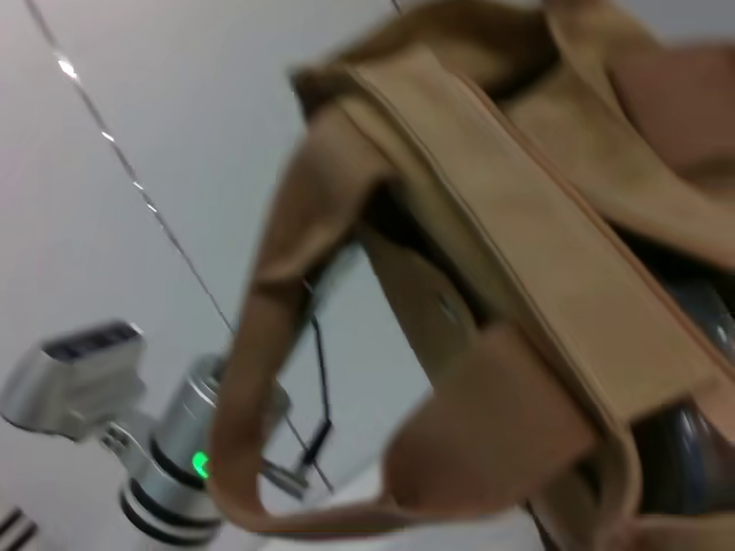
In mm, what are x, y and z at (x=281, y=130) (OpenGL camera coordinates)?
(-112, 176, -836)

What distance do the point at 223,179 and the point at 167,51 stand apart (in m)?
0.156

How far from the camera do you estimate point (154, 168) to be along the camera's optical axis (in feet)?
2.616

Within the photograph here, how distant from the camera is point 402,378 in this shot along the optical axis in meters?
0.866

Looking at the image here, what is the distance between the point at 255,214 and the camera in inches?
32.58

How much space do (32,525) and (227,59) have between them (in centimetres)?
55.8

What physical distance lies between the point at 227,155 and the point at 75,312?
245mm

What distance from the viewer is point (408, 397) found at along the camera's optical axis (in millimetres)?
866

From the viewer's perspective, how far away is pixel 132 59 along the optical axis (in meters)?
0.786

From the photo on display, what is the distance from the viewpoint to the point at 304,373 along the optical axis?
832 millimetres

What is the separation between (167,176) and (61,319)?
0.642ft

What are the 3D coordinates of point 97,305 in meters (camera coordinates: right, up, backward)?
(-0.308, -0.032, -0.775)

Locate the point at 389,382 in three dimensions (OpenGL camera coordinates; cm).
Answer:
(1.8, -13.1, -86.1)

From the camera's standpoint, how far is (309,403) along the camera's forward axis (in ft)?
2.724

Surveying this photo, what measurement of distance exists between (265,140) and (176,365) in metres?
0.283

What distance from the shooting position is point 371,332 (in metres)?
0.861

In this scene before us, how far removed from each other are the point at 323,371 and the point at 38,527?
0.345m

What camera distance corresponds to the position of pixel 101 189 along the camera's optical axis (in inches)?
31.07
